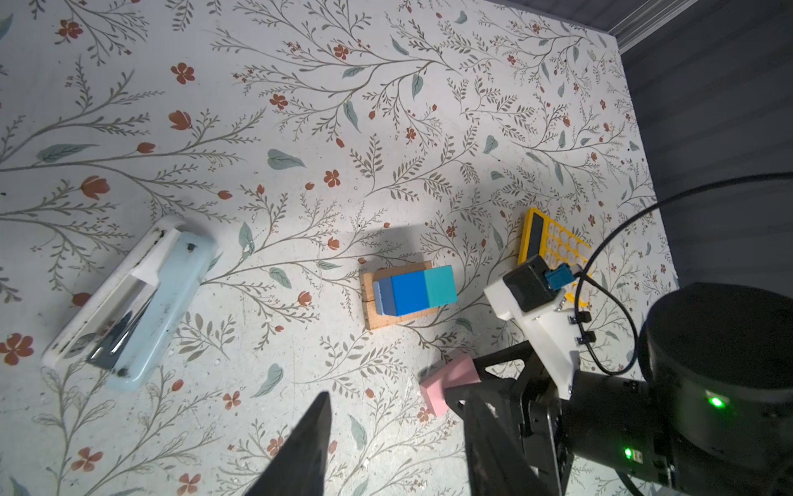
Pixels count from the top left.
**Question:** If a point cloud filter discards everything nearer than a cutoff distance, which of the stapler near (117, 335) or the yellow calculator could survive while the other is cut?
**Answer:** The yellow calculator

**Question:** From the camera's view, to catch the stapler before it topples sideways into the dark blue block near (411, 298), put the support on its right or left side?
**Answer:** Right

**Question:** A laser rangefinder at the camera fires one pulse that strikes both the stapler and the pink block near (458, 373). Does the reflection off the stapler come back earlier?
**Answer:** Yes

**Question:** If the picture were gradually cropped from its left side, which of the teal block near (439, 277) or the stapler would survive longer?
**Answer:** The teal block

**Question:** If this photo were printed and then turned round through a half circle, which side would the yellow calculator be on, right or left?
**Answer:** Left

**Question:** With only the camera's flash lighting them and equally reflective surfaces, which should I tell someone will look dimmer, the yellow calculator or the dark blue block near (411, 298)?
**Answer:** The yellow calculator

